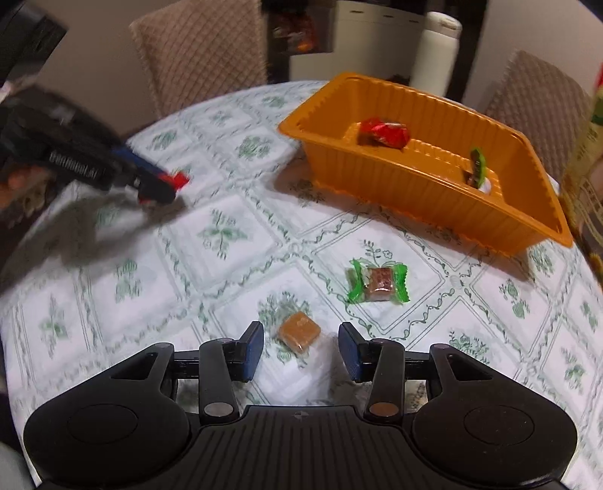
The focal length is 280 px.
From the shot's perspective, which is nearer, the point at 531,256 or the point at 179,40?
the point at 531,256

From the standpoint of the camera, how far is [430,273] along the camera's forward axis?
209 millimetres

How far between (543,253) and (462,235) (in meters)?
0.124

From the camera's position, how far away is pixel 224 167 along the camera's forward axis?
0.917 feet

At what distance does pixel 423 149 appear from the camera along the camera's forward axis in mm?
322

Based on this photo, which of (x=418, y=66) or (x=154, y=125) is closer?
(x=154, y=125)

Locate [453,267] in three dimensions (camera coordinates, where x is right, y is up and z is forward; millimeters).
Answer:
(128, -6, 213)

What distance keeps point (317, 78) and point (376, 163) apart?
2241 mm

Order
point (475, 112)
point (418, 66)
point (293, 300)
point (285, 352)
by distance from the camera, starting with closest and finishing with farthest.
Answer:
point (285, 352) → point (293, 300) → point (475, 112) → point (418, 66)

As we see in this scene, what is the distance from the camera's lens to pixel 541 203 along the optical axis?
0.669ft

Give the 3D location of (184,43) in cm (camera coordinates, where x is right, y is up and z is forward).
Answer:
(-36.9, 68.3, 63.5)

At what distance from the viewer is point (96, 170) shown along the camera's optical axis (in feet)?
0.436

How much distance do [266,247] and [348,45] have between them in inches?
94.59

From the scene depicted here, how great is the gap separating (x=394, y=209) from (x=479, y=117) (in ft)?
0.672

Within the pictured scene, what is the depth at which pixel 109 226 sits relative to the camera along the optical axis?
0.226m

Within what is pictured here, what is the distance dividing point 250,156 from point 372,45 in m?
2.506

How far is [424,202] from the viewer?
219 millimetres

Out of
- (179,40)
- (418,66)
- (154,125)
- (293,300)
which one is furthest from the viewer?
(179,40)

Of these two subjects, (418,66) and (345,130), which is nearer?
(345,130)

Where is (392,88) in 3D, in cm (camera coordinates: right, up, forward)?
(11.9, 22.4, 30.6)

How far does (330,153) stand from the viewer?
0.212 meters

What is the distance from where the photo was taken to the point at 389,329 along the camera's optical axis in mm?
181

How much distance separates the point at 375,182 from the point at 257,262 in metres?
0.117
